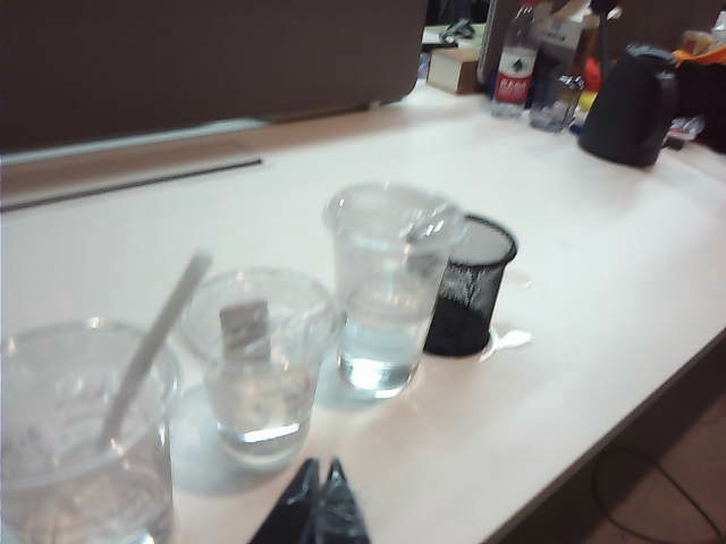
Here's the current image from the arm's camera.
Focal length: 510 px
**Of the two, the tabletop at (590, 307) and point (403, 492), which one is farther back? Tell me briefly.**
The farther one is the tabletop at (590, 307).

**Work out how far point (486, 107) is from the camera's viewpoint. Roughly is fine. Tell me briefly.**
That's 1.11 meters.

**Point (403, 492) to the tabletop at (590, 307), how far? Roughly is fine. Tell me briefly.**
roughly 0.30 meters

